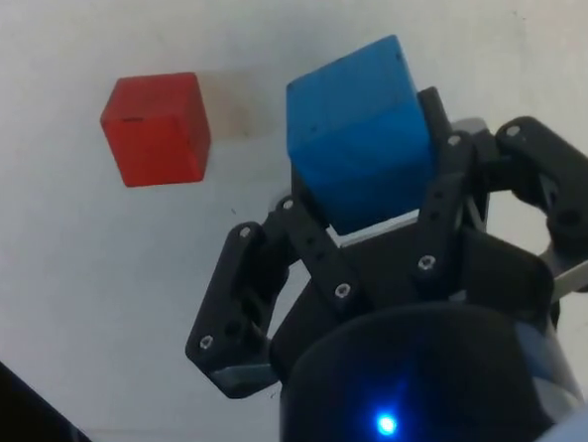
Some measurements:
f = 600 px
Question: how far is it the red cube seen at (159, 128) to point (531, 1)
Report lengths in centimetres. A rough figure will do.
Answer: 22 cm.

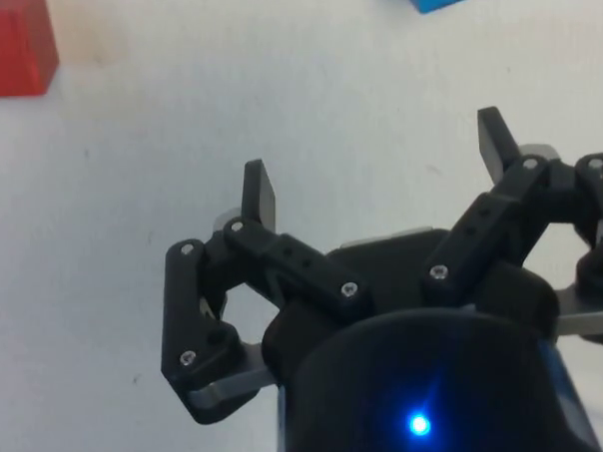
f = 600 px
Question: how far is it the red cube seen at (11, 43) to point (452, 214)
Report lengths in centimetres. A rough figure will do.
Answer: 34 cm.

